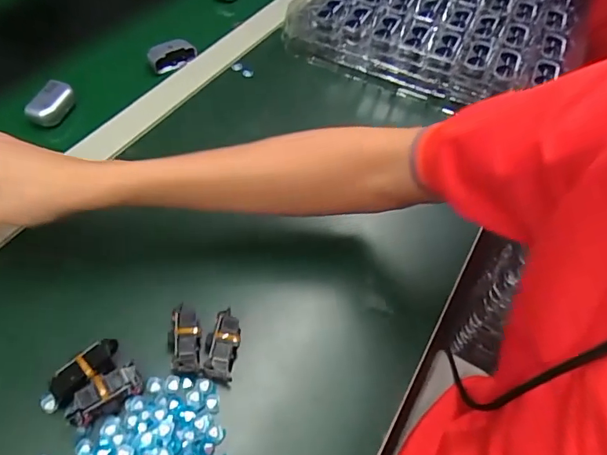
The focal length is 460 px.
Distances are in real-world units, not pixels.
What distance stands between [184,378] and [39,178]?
0.585ft

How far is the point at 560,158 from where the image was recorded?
263 millimetres

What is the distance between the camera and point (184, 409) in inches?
12.63

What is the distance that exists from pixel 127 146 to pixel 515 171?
1.205ft

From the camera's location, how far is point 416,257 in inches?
22.35

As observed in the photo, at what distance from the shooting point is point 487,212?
31.0 cm

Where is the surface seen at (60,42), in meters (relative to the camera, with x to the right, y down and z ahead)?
(-0.412, -0.311, 0.745)

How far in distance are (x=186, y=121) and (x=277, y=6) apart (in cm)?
25.9

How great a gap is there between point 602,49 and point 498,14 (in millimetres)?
261

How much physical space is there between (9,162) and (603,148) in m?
0.365

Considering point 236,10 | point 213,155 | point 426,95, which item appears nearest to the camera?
point 213,155

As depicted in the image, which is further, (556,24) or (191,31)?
(191,31)

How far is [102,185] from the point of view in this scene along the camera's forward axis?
323 mm

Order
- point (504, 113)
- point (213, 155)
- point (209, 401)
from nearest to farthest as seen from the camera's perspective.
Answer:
point (504, 113) → point (209, 401) → point (213, 155)

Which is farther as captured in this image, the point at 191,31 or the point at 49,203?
the point at 191,31

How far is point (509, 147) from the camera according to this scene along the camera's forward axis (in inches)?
11.10

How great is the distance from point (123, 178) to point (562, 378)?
0.304 metres

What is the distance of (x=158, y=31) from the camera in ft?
2.408

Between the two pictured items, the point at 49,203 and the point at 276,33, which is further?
the point at 276,33

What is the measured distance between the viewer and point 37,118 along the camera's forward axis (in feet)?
1.537

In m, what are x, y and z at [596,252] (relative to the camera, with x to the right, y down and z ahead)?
(0.151, 0.013, 0.260)

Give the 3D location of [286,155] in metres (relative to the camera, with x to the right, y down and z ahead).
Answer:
(-0.015, -0.055, 0.360)

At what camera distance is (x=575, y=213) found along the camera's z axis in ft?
0.867
